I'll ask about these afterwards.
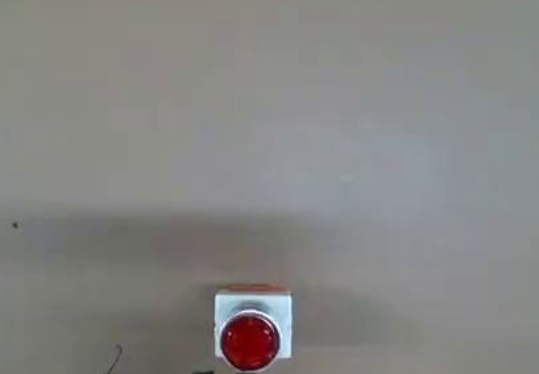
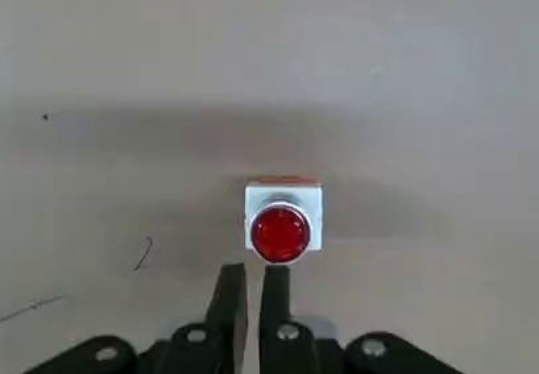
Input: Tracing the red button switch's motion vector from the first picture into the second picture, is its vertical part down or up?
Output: up
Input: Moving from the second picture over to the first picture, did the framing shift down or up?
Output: up
